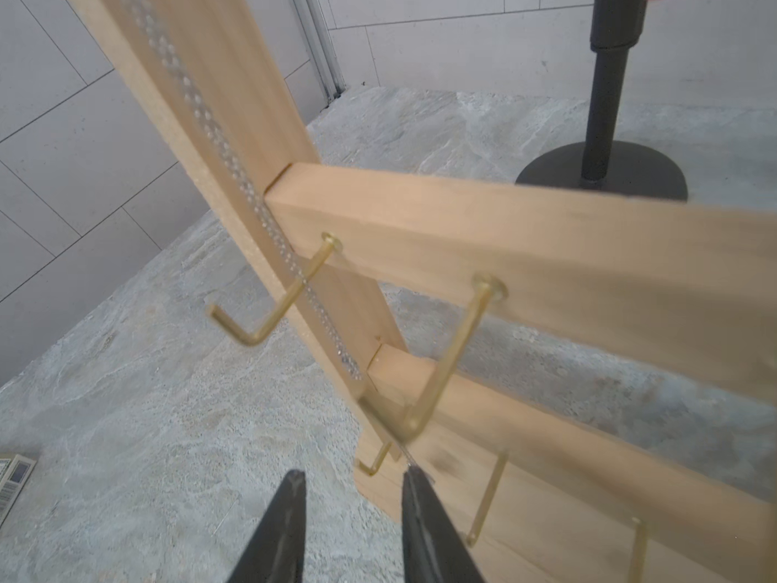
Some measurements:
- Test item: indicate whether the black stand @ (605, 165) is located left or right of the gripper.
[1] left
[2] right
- 2
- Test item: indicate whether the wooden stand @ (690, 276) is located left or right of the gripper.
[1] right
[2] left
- 1
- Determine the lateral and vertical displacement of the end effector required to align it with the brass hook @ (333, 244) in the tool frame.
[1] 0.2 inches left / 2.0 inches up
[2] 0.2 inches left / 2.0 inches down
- 1
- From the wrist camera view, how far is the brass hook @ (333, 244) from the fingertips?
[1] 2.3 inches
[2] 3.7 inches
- 1
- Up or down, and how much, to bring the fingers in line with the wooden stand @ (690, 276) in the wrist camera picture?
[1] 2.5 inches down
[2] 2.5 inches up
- 2
